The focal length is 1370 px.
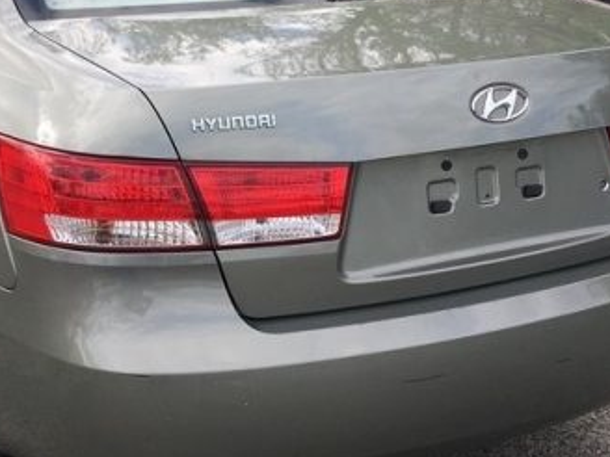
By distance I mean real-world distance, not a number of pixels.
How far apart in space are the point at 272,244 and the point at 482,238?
0.46 meters

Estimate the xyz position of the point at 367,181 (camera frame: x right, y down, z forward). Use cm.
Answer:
(12, -9, 259)

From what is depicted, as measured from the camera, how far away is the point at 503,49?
285 cm

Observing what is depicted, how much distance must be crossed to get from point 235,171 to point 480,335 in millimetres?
590

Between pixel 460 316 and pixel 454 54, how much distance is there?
1.73ft

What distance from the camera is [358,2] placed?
3135 mm

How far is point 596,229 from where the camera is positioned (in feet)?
9.57

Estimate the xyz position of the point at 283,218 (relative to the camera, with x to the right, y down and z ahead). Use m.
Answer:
(-0.04, -0.02, 2.53)

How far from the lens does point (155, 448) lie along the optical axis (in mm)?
2513

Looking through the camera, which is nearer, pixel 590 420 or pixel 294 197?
pixel 294 197

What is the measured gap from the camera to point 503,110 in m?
2.72

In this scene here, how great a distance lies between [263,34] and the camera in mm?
2838

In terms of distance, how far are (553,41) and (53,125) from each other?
1.10m

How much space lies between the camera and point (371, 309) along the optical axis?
104 inches

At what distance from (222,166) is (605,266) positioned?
3.03 feet

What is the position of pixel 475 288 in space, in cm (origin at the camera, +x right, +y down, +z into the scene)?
(33, 12, 275)

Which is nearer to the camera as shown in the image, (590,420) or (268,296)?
(268,296)

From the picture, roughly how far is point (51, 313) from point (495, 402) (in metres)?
0.89

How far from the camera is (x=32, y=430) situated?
8.71 ft

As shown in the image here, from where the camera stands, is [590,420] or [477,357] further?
[590,420]

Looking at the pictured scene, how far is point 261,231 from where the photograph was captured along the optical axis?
8.27 feet
